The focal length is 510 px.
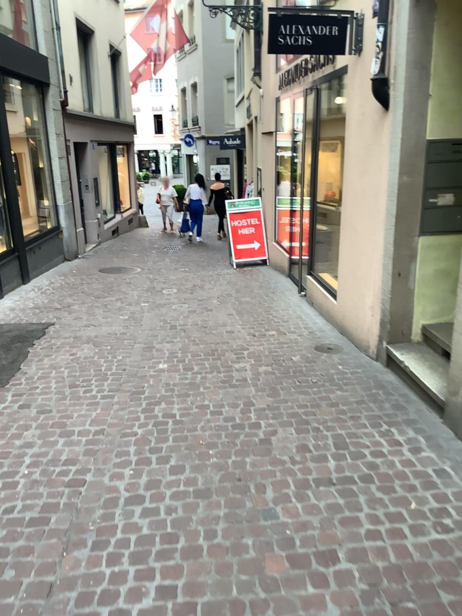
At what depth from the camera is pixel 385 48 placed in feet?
11.8

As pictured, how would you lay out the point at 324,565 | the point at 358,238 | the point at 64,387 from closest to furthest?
the point at 324,565
the point at 64,387
the point at 358,238

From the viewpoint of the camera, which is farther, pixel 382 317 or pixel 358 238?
pixel 358 238

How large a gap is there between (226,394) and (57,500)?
58.3 inches

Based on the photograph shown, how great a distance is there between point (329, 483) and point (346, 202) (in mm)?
2769

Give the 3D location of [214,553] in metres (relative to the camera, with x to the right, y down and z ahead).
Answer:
(-0.07, 1.06, 2.13)

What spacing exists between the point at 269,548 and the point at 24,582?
99 cm

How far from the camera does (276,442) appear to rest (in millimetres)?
2984

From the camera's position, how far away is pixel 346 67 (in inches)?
168

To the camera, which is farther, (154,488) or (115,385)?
(115,385)

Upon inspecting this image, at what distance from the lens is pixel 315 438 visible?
3.02m

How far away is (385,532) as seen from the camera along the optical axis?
222cm

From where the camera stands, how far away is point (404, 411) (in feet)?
10.9

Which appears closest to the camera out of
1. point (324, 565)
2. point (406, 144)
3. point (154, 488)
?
point (324, 565)

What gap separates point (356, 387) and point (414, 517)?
1.47m

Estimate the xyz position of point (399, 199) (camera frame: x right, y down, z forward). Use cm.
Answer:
(123, -74, 370)

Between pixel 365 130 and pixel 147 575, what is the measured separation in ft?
11.9

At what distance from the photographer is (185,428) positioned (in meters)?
3.21

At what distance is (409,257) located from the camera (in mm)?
3820

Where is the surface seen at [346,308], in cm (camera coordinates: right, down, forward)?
(110, 6, 481)

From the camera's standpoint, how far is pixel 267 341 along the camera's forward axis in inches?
190

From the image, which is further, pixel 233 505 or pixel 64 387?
pixel 64 387

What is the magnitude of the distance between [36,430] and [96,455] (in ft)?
1.79
